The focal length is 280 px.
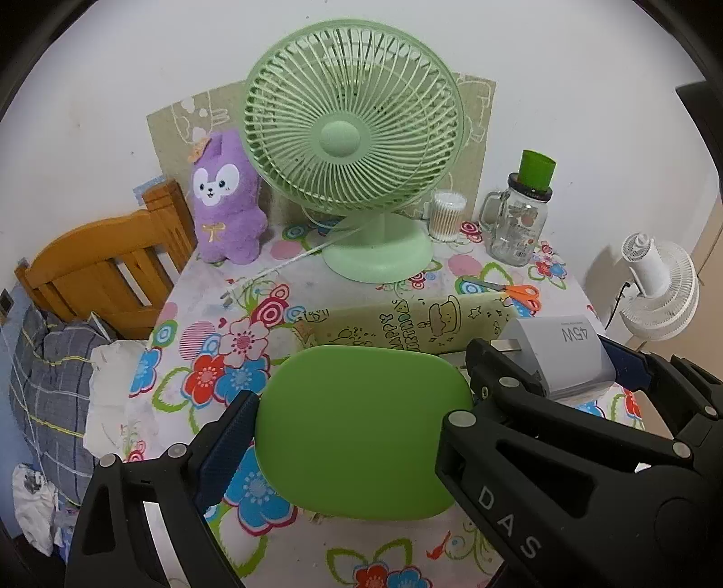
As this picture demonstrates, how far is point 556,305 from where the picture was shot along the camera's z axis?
0.353 metres

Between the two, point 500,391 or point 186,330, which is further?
point 186,330

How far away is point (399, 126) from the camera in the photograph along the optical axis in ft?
0.609

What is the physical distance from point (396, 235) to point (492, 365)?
0.346 metres

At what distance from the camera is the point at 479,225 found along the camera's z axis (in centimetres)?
47.7

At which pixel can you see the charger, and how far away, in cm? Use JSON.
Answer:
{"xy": [565, 348], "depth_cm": 10.5}

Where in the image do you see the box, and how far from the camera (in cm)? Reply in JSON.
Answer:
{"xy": [407, 326], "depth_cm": 24.5}

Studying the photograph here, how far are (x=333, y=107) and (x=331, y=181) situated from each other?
76 mm

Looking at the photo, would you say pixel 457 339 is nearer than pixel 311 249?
Yes

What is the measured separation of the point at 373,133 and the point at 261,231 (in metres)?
0.273

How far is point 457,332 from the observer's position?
25.8cm

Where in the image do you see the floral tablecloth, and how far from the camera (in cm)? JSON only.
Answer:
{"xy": [217, 362], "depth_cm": 30.5}

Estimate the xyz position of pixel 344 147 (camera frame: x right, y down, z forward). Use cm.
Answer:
(-1.7, -14.2, 20.2)

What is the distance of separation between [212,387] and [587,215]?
80.6cm

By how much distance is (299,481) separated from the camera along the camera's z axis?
0.301 feet

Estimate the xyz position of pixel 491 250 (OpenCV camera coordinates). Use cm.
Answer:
(20.8, -10.8, 41.4)

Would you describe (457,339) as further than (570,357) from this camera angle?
Yes

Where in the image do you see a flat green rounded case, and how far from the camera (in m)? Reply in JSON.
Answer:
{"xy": [362, 452], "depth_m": 0.096}

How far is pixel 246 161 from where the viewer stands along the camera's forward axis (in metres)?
0.339

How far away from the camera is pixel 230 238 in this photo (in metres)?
0.381

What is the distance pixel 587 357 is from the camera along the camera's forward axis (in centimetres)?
10.3
